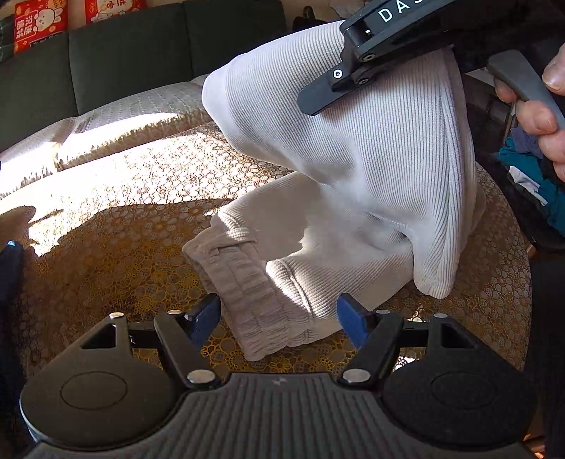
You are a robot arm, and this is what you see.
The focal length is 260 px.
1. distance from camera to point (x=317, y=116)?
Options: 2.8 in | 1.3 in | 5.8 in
5.8 in
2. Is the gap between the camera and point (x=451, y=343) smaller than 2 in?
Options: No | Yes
No
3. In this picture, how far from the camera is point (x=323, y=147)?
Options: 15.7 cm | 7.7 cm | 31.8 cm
15.7 cm
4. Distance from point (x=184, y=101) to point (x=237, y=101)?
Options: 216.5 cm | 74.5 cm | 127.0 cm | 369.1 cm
74.5 cm
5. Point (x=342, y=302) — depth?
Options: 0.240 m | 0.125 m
0.125 m
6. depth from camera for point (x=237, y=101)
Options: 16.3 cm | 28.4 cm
16.3 cm
